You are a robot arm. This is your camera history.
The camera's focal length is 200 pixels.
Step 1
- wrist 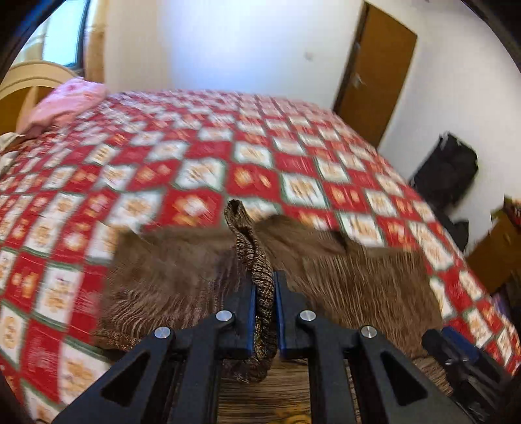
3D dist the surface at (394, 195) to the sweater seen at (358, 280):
0.35 m
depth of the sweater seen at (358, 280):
0.23 m
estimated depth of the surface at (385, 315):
0.20 m
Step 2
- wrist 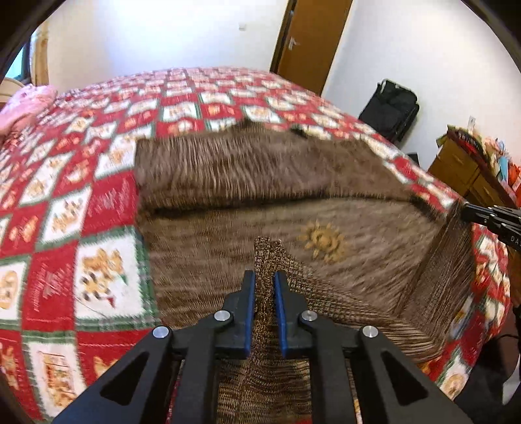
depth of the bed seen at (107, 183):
0.20 m
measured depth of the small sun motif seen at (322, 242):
0.20 m
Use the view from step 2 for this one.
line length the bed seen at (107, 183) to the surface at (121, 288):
0.15 m
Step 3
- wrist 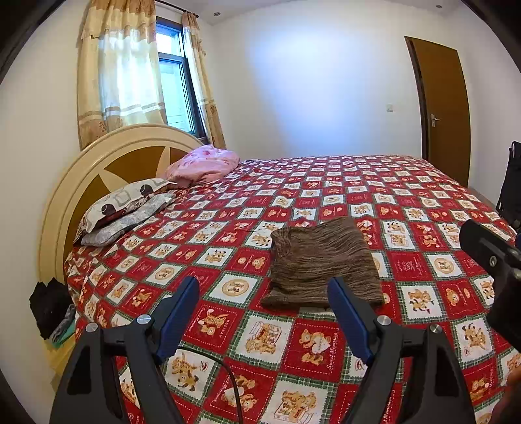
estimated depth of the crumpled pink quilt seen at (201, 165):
1.29 m
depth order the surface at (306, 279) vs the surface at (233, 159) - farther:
the surface at (233, 159)
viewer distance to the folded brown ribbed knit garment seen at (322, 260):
0.37 m
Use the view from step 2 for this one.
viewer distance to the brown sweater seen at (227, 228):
0.18 m
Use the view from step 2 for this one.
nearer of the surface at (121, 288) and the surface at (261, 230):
the surface at (121, 288)
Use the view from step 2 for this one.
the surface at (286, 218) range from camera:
0.21 m
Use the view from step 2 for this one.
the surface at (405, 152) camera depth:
1.55 m
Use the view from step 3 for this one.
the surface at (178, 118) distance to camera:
1.74 m
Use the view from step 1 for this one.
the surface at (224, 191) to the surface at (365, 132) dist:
2.52 m
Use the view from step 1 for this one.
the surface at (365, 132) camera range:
2.12 m
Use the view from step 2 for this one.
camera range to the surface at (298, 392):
0.11 m
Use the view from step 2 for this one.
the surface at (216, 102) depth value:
0.42 m
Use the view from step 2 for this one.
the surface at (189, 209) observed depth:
0.18 m
